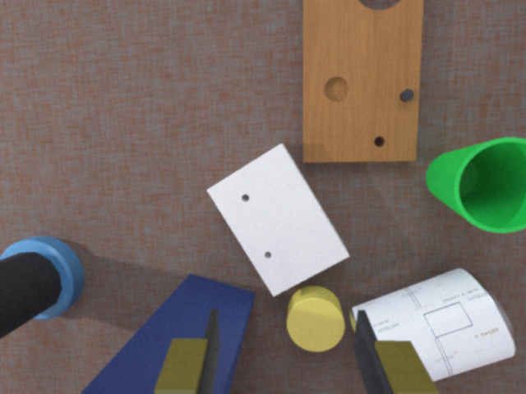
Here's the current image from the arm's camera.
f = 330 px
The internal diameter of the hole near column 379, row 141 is 0.9 cm.
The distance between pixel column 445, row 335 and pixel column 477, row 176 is 14.2 cm.
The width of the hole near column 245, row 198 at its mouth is 0.7 cm.
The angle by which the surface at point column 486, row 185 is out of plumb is 7°.
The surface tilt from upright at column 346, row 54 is 90°.
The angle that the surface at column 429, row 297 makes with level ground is 68°.
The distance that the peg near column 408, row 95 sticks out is 0.7 cm.
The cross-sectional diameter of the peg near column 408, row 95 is 1.0 cm.
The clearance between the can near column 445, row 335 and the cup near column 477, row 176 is 4.8 cm.
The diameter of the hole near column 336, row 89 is 2.2 cm.
